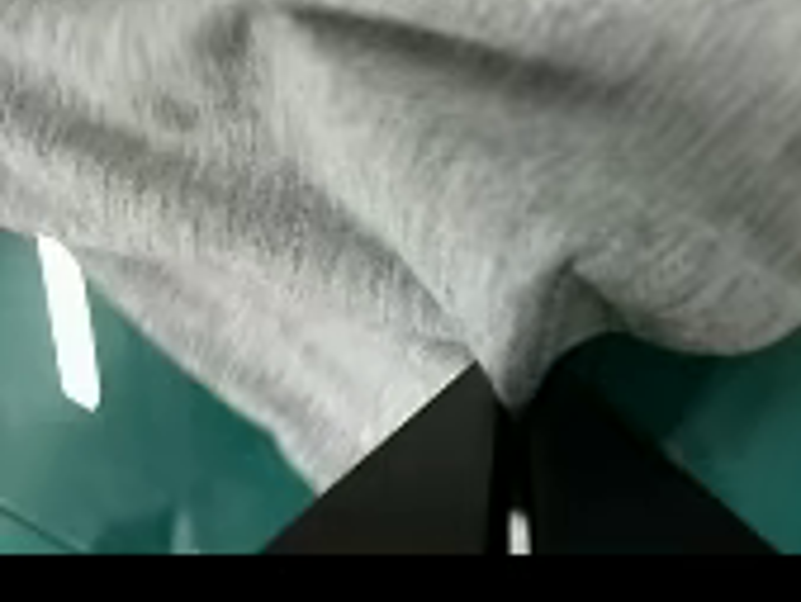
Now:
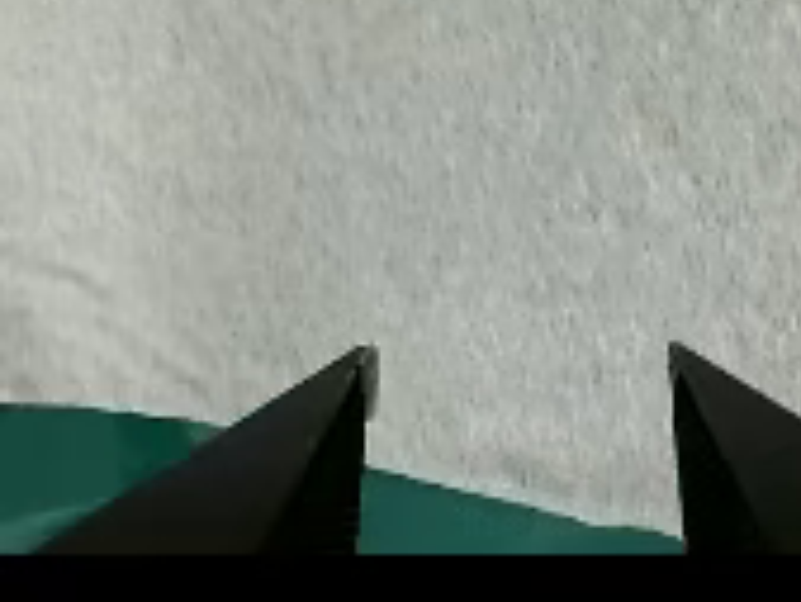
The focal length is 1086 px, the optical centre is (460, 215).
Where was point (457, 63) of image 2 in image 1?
out of view
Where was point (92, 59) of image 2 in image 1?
out of view
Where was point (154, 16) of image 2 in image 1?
out of view
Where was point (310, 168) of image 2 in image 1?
out of view
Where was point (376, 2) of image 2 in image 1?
out of view
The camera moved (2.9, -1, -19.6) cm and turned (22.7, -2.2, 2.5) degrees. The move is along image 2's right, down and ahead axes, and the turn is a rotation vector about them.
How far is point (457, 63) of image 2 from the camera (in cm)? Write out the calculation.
Match in image 1: out of view, so can't triangulate
Depth by eye ~ 35.5 cm
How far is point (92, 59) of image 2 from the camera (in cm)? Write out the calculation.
Match in image 1: out of view, so can't triangulate
Depth by eye ~ 43.8 cm
